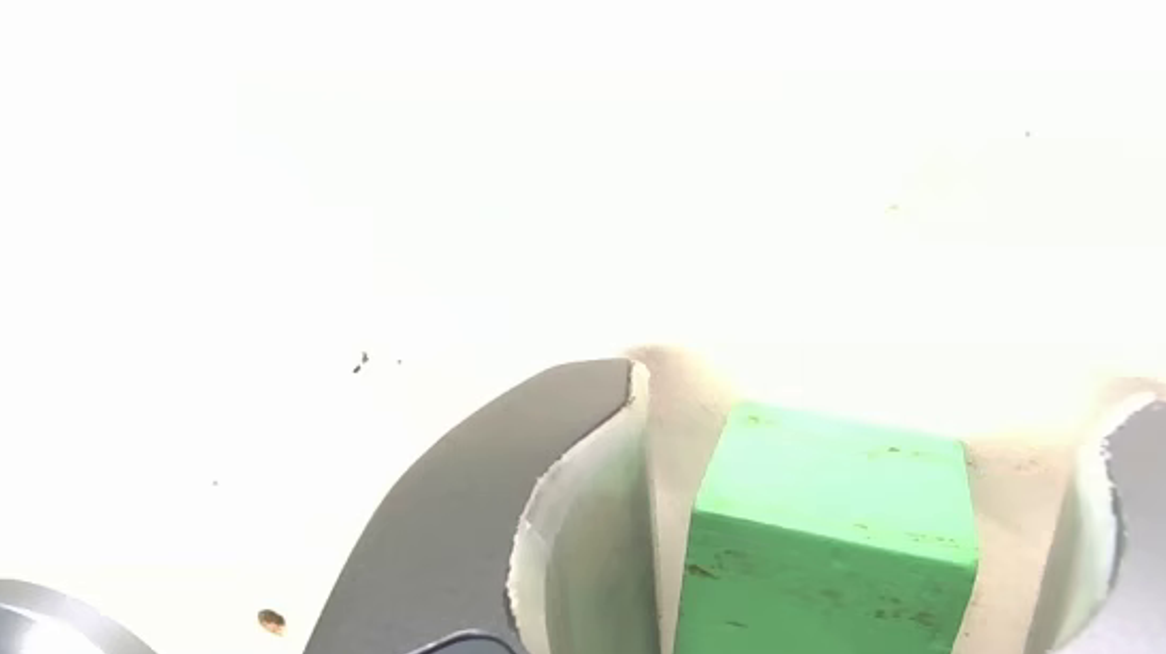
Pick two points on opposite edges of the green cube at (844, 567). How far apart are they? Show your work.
Physical size: about 4.0 cm
Opposite edges: (686, 546), (972, 584)
Apparent size = sqrt((972 - 686)^2 + (584 - 546)^2) = 289 px
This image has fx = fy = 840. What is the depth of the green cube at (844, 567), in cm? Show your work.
Distance = focal length * physical size / apparent size = 840 * 4.0 / 289 = 11.6 cm
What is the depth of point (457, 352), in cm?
16.4
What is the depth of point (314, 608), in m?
0.209
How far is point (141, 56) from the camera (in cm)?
15.3
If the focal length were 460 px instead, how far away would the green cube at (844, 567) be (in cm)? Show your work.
Distance = focal length * physical size / apparent size = 460 * 4.0 / 289 = 6.4 cm
